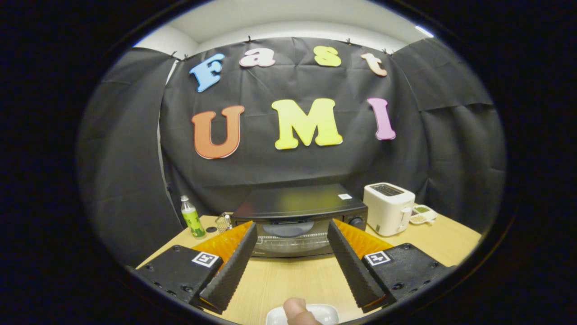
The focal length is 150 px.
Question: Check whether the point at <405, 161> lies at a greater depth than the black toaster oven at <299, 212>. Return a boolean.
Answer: true

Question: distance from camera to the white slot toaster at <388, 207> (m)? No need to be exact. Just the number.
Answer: 0.35

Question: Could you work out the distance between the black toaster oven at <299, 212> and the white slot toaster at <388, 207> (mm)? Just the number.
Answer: 269

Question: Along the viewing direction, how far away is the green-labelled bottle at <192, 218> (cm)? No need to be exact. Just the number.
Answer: 41

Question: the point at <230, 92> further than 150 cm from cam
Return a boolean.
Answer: false

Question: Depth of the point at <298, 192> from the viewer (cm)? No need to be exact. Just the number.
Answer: 45

